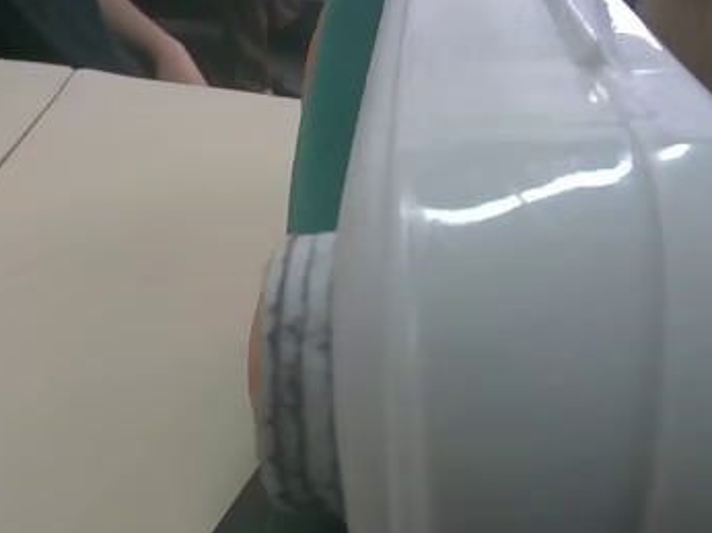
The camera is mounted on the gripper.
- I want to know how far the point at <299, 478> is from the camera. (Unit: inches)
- 2.5 inches from the camera.
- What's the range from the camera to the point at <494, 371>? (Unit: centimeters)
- It's 6.1 centimeters away.
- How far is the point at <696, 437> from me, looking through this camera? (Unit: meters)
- 0.060 meters or so.
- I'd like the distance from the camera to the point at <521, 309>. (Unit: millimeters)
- The camera is 62 millimeters from the point at <521, 309>.
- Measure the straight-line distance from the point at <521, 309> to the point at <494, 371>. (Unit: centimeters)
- Around 0.5 centimeters.
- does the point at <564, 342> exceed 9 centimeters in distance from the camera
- no
